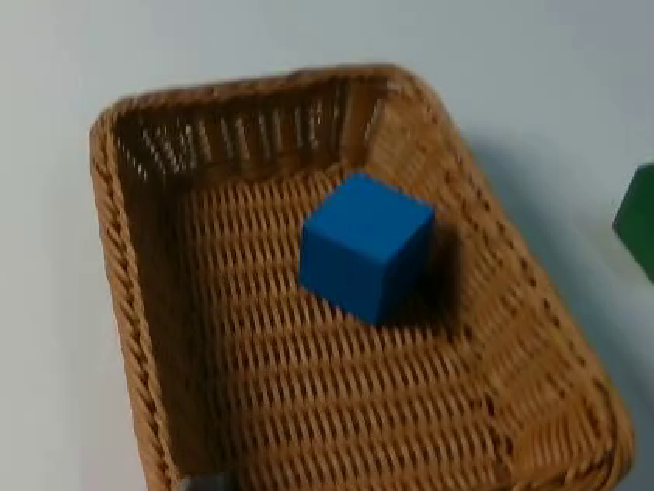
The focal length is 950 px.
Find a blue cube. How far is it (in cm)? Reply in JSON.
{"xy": [365, 240], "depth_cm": 46.8}
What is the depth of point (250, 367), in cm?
48.5
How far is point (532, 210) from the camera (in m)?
0.569
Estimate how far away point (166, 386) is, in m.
0.423
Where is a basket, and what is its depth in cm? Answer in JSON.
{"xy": [473, 410], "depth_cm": 46.2}
